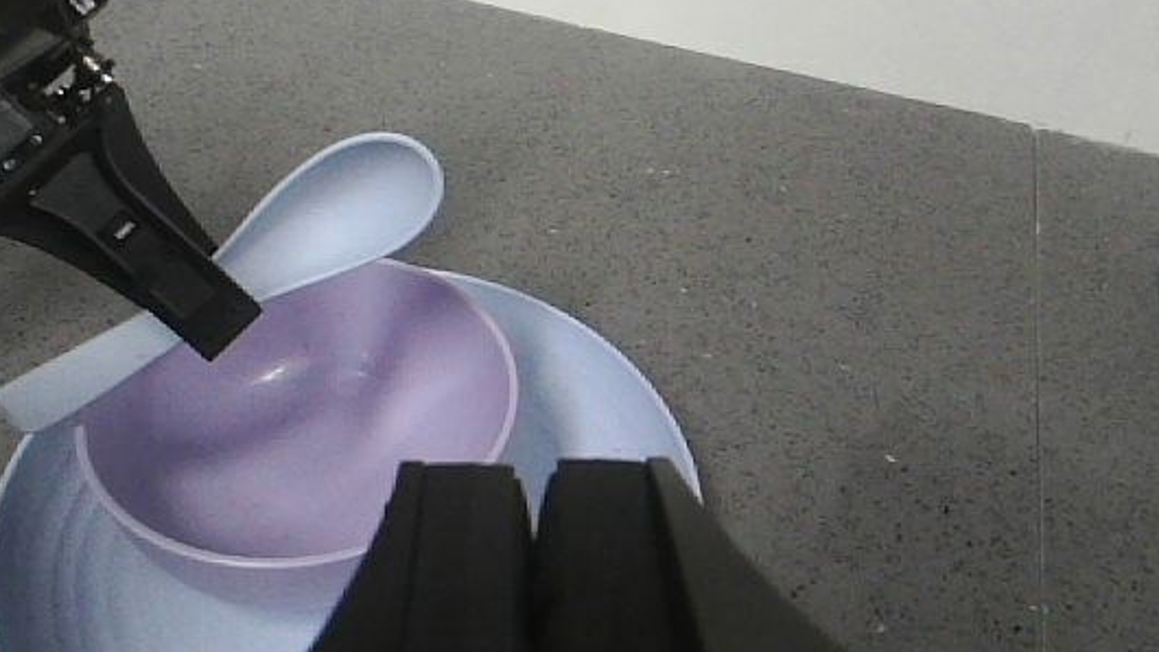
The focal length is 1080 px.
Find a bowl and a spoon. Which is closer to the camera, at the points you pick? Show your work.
Bowl: pixel (250, 462), depth: about 38.3 cm
Spoon: pixel (366, 193), depth: about 33.7 cm
Comparison: 33.7 < 38.3
Closer: spoon
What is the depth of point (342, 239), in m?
0.337
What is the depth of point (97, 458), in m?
0.321
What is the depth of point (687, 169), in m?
0.572
